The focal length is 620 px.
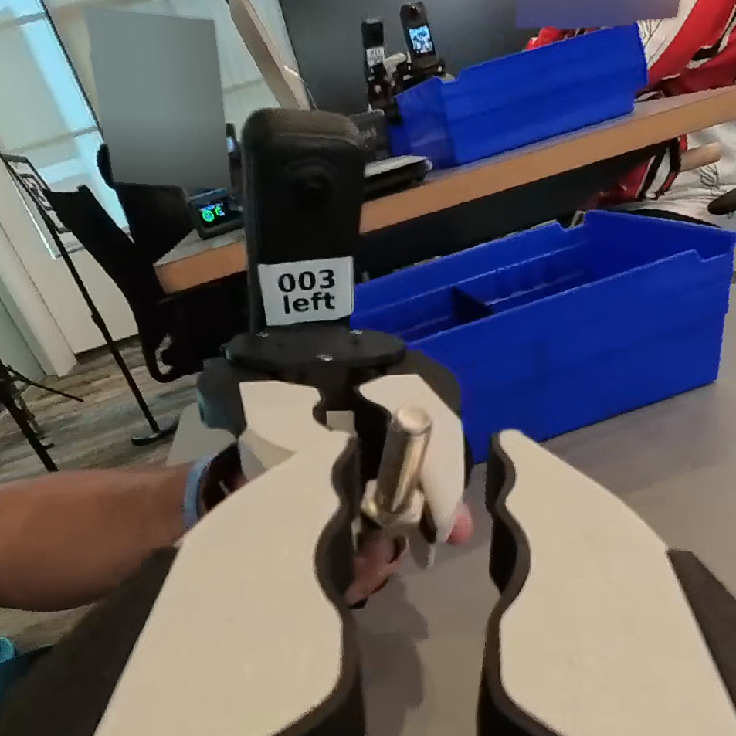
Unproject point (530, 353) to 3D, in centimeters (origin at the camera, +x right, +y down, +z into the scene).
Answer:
(10.7, -0.7, 39.8)

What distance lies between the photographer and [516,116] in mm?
872

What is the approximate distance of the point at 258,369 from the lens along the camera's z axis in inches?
9.59

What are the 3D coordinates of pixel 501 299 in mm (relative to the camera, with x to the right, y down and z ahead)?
(130, -59, 596)

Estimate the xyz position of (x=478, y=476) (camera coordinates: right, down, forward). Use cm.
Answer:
(7.8, 7.6, 41.5)

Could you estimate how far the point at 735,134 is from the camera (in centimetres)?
123.0

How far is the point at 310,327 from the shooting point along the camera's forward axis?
28.8 cm

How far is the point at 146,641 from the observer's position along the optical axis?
2.96 inches

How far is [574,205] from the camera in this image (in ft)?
2.739

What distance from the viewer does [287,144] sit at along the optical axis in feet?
0.797

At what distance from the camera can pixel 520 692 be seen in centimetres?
6.5

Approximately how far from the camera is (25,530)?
0.392 m
